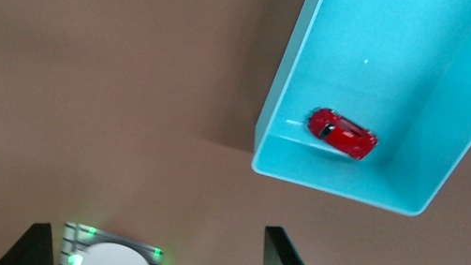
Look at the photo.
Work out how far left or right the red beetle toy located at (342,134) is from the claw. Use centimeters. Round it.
23 centimeters right

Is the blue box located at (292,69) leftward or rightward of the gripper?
right

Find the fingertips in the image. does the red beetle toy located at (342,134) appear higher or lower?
higher

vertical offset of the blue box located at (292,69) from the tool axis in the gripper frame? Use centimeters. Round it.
7 centimeters up

